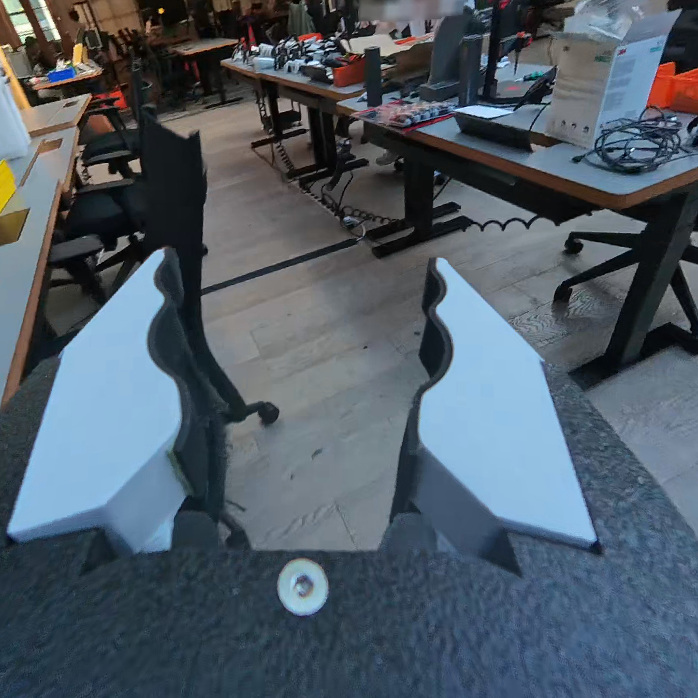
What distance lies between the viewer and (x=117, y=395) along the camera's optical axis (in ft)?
0.251

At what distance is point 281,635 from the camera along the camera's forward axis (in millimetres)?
50

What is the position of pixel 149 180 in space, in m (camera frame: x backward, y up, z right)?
(-0.888, 0.402, -0.475)

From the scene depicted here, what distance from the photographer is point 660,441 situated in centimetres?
130.2

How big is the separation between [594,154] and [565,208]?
127 mm

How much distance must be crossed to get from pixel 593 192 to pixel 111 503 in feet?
3.282

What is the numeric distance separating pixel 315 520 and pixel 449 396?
1203 mm

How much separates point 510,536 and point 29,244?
1.199 meters

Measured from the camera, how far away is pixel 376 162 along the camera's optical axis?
9.996 feet

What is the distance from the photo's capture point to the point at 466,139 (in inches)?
44.17

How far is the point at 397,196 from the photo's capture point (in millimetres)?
2587

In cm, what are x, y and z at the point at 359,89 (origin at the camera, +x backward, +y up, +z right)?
(-166.1, 111.6, 3.6)

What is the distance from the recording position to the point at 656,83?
108.9 centimetres

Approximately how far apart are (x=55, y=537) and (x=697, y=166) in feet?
3.743

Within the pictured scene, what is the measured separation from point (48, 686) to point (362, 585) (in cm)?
3.4

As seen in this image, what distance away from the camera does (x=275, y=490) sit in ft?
4.144

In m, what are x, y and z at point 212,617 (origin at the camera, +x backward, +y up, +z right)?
(-0.050, -0.030, -0.016)

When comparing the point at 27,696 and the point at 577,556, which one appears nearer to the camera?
the point at 27,696

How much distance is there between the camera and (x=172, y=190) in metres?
0.751
